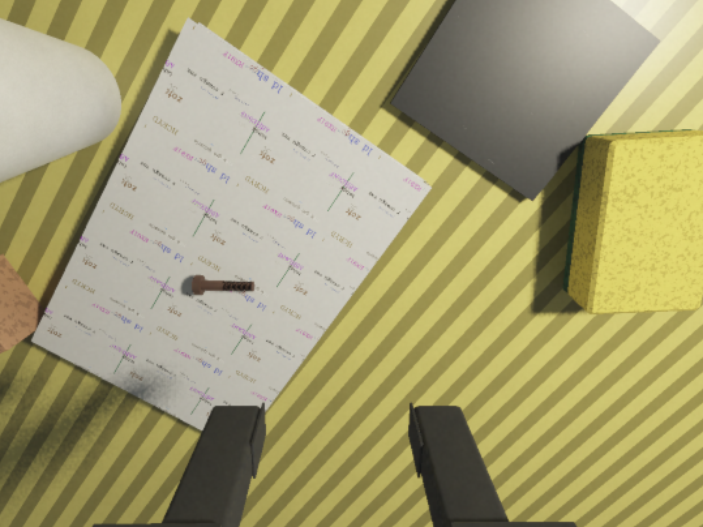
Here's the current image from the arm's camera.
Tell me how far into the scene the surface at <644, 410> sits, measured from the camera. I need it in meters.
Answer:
0.306 m
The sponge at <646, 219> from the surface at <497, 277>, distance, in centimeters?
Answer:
8.0 cm
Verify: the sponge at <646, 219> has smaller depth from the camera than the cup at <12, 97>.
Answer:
no
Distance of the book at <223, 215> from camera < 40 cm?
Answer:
yes
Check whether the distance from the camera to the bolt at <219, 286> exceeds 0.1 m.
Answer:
yes
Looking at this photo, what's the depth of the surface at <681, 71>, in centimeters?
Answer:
23.4 cm
